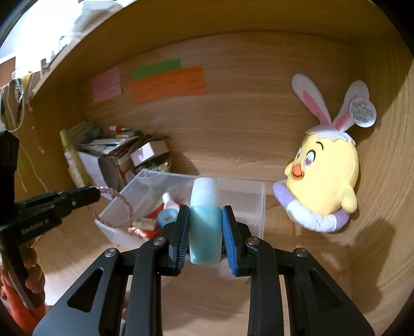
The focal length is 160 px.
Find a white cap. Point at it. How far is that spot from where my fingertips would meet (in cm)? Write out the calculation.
Where the fingertips would meet: pixel (205, 215), depth ~ 12.9 cm
White cap: pixel (205, 192), depth ~ 12.8 cm
Ahead = object depth - fingertip depth = 12.8 - 12.9 = -0.1 cm
Right of the fingertips ~ 0.0 cm
Down from the fingertips ~ -2.0 cm
Distance = sqrt(ahead**2 + right**2 + down**2) = sqrt((-0.1)**2 + 0.0**2 + (-2.0)**2) = 2.0 cm
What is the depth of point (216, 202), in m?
0.12
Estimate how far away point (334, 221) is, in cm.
16.9
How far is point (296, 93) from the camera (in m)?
0.24
